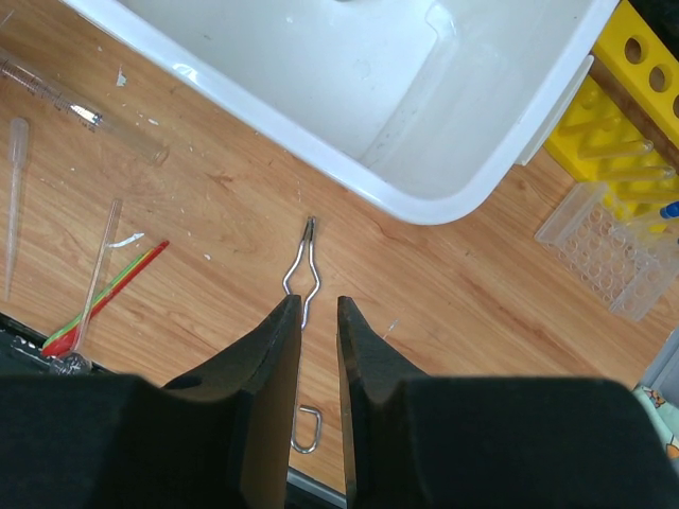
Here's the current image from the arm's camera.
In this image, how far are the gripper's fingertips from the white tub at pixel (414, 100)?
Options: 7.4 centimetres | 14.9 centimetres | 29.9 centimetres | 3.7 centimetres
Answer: 29.9 centimetres
